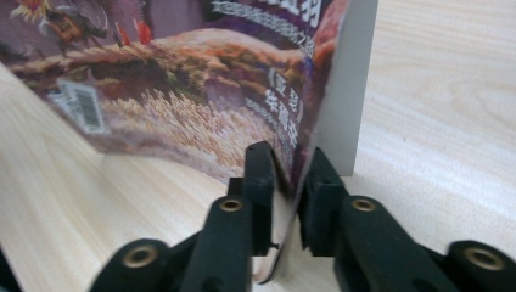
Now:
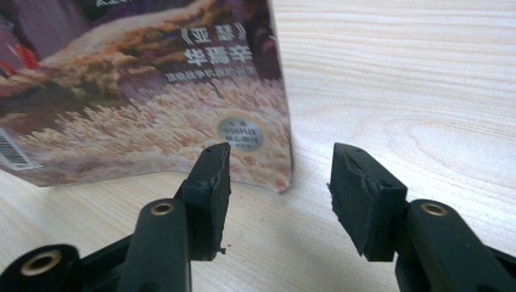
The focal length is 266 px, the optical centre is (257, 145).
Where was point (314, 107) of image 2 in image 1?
[381, 63]
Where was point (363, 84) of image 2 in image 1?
[434, 45]
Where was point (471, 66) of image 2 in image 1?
out of view
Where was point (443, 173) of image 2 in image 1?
[506, 133]
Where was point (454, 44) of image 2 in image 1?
out of view
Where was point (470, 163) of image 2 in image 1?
out of view
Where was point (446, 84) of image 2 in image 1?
out of view
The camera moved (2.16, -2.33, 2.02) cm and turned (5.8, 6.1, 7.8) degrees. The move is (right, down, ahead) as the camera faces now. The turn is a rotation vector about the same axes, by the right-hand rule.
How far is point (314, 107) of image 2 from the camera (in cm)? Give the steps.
In image 1: (381, 63)
Lens distortion: small
Corrected for the turn = (381, 63) rotated by (-5.8, -6.1, -7.8) degrees = (336, 81)
Parallax in y = 81 - 107 = -26 px
Pixels from centre = 81 - 145 = -64 px
Depth = (focal length * move down - pixels from centre * move ahead) / parallax = (266 * (-2.33) - (-64) * 2.02) / (-26) = (-619.78 - (-129.28)) / (-26) = -490.5 / (-26) = 18.9 cm
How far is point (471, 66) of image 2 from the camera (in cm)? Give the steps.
In image 1: out of view, so can't triangulate
Estimated depth: about 17.1 cm
